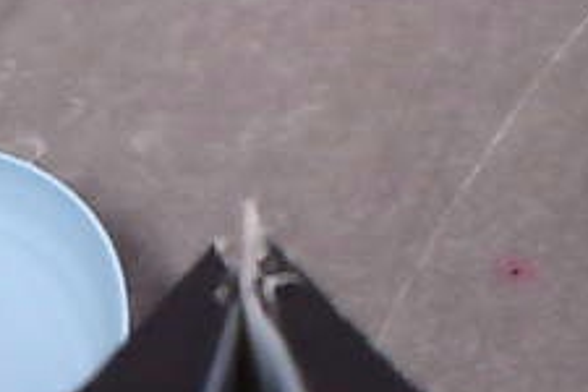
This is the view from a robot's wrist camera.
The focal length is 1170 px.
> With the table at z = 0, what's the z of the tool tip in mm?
Around 123 mm.
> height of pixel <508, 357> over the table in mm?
Around 0 mm.
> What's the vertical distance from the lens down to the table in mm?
Around 215 mm.
